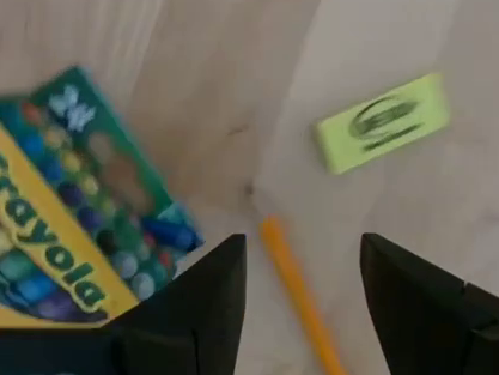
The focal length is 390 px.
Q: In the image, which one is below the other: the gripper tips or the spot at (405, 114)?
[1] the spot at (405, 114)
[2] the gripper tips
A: 2
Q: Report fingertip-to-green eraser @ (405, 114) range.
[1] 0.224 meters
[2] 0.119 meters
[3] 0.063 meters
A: 3
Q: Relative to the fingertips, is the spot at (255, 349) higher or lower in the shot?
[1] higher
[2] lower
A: 2
